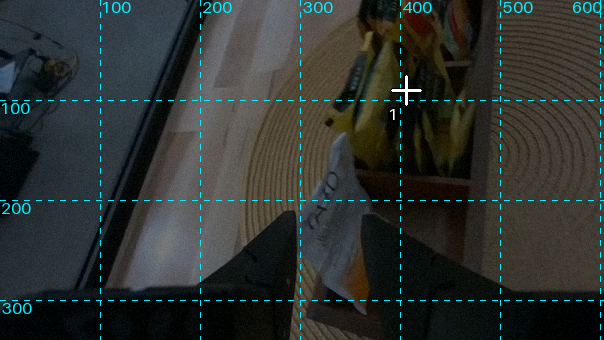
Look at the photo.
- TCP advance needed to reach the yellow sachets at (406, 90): 2.5 in
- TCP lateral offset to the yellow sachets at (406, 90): 1.6 in to the right
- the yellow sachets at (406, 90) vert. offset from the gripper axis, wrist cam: 1.6 in up
